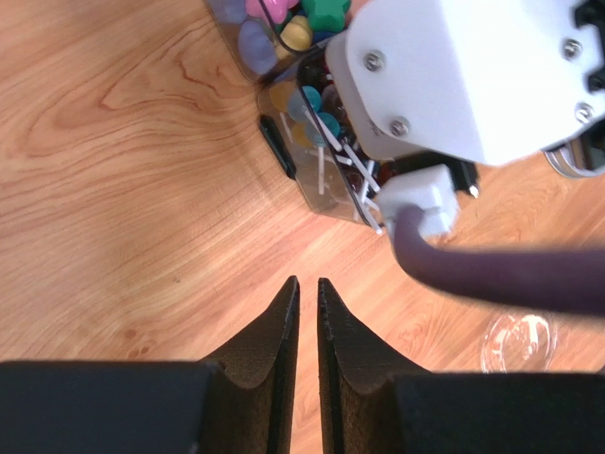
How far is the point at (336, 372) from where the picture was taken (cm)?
about 7.0 cm
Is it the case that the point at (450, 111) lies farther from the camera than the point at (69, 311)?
no
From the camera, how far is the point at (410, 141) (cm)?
about 11.9 cm
